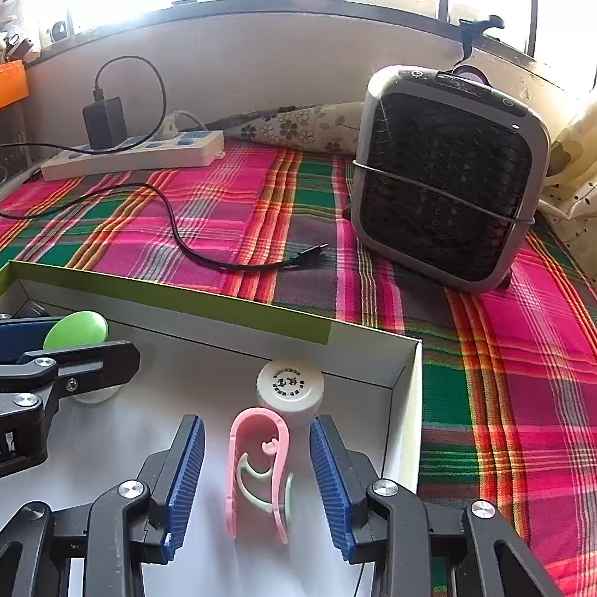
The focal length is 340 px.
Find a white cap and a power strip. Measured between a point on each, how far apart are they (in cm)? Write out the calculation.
White cap: at (290, 386), depth ≈ 12.9 cm
Power strip: at (136, 157), depth ≈ 33.6 cm
Offset in the image plane ≈ 27.7 cm
Depth offset = 33.6 - 12.9 = 20.7 cm
Total distance = √(offset in the image plane² + depth offset²) = √(27.7² + 20.7²) = 34.6 cm
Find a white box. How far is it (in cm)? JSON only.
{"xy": [410, 411], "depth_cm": 11.0}
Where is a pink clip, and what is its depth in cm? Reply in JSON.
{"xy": [259, 466], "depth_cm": 11.5}
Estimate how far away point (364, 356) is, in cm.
13.8
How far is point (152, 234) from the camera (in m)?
0.238
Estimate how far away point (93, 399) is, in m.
0.145
